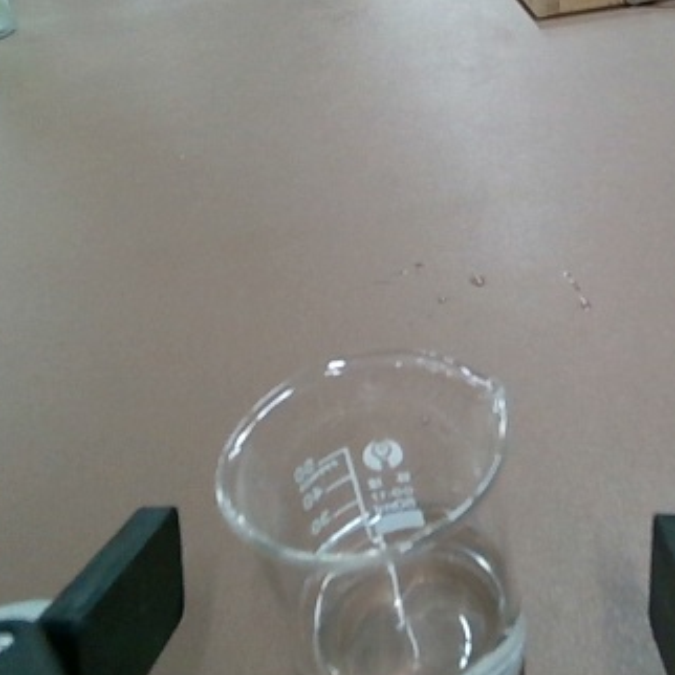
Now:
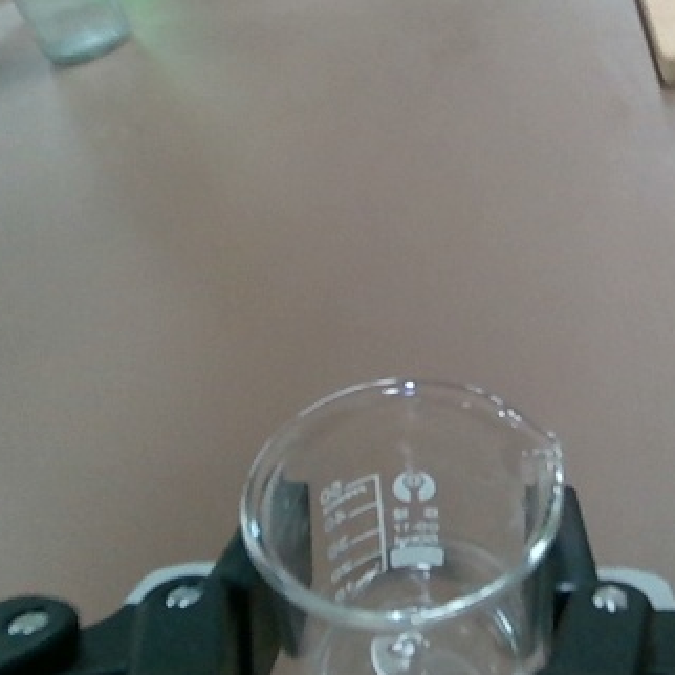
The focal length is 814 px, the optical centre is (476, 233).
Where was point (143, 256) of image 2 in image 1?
[77, 146]
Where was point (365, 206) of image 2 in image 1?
[291, 99]
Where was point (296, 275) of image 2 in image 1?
[237, 139]
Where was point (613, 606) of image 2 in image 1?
on the gripper
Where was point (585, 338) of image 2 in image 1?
[507, 142]
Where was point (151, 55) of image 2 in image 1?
[44, 39]
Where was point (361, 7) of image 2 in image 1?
out of view
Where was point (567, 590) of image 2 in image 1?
on the gripper
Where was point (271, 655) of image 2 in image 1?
on the gripper
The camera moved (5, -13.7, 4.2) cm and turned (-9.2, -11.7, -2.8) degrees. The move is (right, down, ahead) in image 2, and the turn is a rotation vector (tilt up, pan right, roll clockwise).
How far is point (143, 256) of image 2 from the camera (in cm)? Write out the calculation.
Same point in image 1: (77, 146)
Lens distortion: small
Without the rotation = (77, 146) rotated by (9.2, 11.7, 2.8) degrees = (266, 7)
Disparity in y = 7 - 256 = -249 px
Pixels from centre = 7 - 233 = -226 px
Depth = (focal length * move down - pixels from centre * move ahead) / disparity = (814 * (-13.7) - (-226) * 4.2) / (-249) = (-11151.8 - (-949.2)) / (-249) = -10202.6 / (-249) = 41.0 cm
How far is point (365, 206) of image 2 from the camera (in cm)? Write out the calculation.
Same point in image 1: (291, 99)
Lens distortion: small
Without the rotation = (291, 99) rotated by (9.2, 11.7, 2.8) degrees = (467, -40)
Disparity in y = -40 - 206 = -246 px
Pixels from centre = -40 - 233 = -273 px
Depth = (focal length * move down - pixels from centre * move ahead) / disparity = (814 * (-13.7) - (-273) * 4.2) / (-246) = (-11151.8 - (-1146.6)) / (-246) = -10005.2 / (-246) = 40.7 cm
